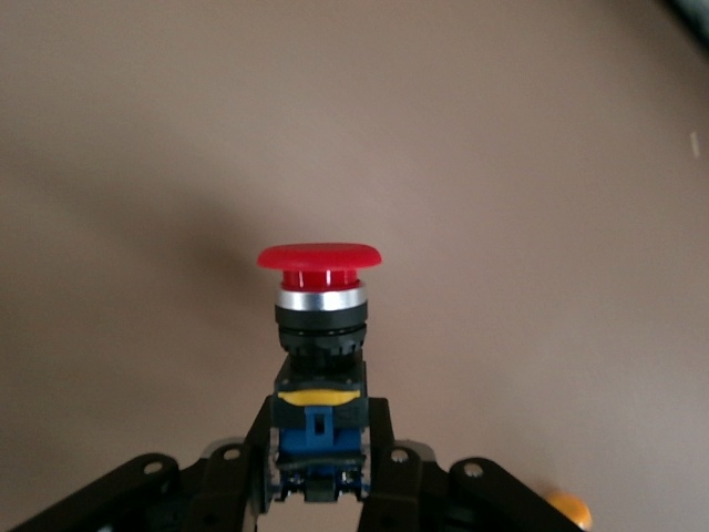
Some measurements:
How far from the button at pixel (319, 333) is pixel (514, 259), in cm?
About 27.3 cm apart.
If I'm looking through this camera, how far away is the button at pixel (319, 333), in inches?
5.0 in from the camera.
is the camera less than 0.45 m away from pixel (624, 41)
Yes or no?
yes
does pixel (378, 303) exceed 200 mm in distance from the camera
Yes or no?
yes
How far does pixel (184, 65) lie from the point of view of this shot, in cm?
Close to 29.0 cm.
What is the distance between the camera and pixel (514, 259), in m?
Its depth is about 0.358 m.
